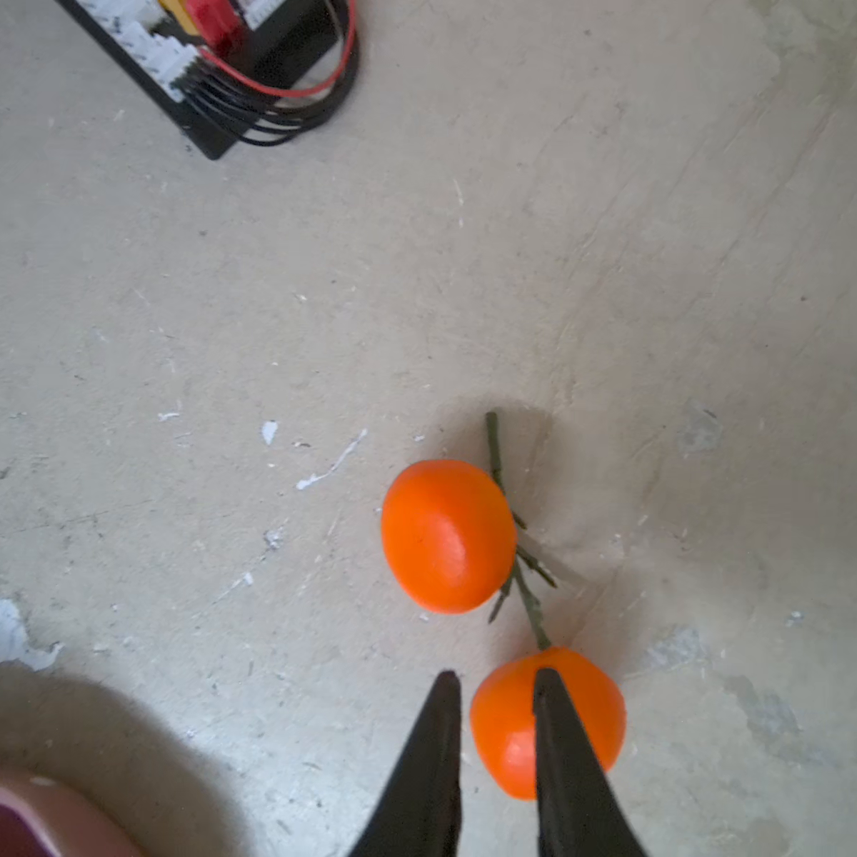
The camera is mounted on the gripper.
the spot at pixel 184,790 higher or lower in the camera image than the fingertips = Lower
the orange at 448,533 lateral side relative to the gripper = Left
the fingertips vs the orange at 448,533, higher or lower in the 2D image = Lower
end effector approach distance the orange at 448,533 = 1.7 inches
